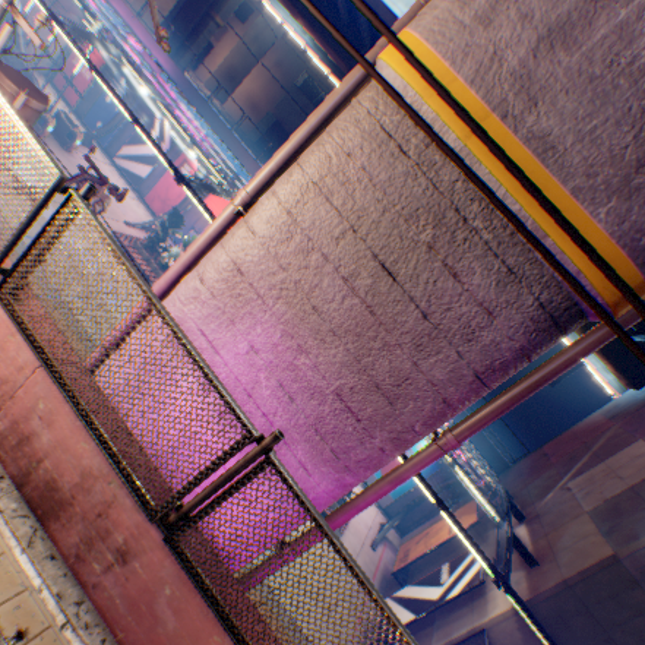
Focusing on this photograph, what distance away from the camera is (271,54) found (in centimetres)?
5079

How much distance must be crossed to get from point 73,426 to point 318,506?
103 inches

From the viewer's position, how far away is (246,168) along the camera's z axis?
28.7 meters

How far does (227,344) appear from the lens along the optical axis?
5134 millimetres

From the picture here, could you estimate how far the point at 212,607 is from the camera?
3241mm

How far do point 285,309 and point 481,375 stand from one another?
2044 millimetres

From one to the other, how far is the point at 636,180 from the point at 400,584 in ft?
63.7

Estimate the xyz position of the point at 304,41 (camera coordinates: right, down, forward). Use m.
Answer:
(-1.26, -17.95, 32.77)

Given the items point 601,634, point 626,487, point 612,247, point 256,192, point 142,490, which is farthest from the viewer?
point 626,487

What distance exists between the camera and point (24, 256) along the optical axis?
12.4 feet

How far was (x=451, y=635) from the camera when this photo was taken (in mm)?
13554

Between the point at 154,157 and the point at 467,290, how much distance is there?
3014cm

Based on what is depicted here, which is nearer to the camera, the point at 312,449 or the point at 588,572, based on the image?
the point at 312,449

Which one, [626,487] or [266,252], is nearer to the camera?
[266,252]

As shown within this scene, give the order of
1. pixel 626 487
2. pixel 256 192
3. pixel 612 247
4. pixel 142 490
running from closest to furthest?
pixel 142 490 < pixel 612 247 < pixel 256 192 < pixel 626 487

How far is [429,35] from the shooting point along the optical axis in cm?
458

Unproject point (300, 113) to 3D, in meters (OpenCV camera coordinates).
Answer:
(-2.37, -20.63, 49.81)

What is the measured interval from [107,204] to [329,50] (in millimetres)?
20659

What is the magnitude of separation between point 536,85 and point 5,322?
4.93 metres

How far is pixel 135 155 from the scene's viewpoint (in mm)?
30673

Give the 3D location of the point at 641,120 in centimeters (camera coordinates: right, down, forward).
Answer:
(251, -156, 408)

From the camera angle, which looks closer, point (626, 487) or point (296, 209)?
point (296, 209)

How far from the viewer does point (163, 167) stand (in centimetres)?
3026
